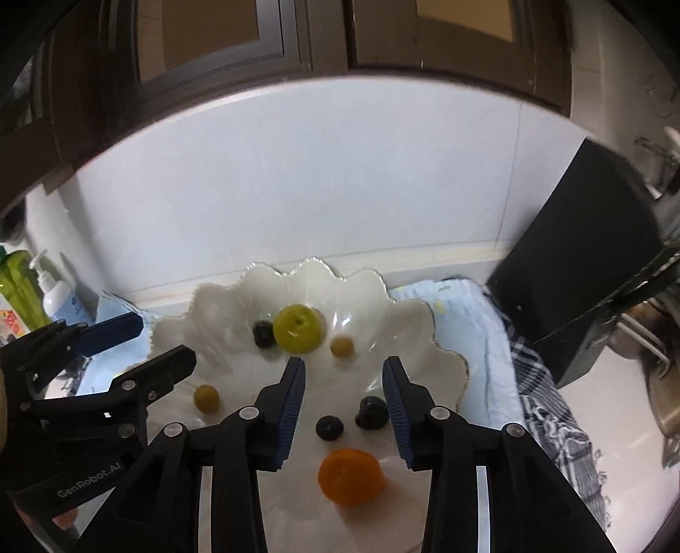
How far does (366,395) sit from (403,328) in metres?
0.07

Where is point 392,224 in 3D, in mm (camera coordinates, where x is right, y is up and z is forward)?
(53, 73, 274)

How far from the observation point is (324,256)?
29.1 centimetres

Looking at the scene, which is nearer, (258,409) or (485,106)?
(258,409)

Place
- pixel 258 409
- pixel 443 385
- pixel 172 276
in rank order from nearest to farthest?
pixel 258 409 → pixel 443 385 → pixel 172 276

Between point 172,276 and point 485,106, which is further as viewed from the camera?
point 172,276

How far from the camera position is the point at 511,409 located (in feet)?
0.63

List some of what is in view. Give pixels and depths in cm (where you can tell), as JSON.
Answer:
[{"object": "light blue cloth", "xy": [476, 323], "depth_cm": 24.4}, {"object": "black knife block", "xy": [587, 272]}, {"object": "white scalloped bowl", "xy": [441, 361], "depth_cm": 18.4}, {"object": "small brown fruit", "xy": [341, 346], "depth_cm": 24.6}, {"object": "dark plum", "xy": [262, 334], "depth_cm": 25.3}, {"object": "green apple", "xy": [296, 329], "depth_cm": 23.4}]

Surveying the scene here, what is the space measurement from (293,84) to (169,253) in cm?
22.4

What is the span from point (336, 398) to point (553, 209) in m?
0.26

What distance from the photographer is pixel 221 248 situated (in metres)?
0.26

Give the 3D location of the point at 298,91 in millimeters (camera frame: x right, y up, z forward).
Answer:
(-38, 168, 170)

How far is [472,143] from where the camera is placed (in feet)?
0.70

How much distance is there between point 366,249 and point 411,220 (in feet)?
0.20

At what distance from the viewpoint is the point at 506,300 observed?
0.893 ft

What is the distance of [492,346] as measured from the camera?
0.754 ft

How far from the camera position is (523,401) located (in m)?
0.20

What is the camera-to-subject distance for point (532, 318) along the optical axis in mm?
227
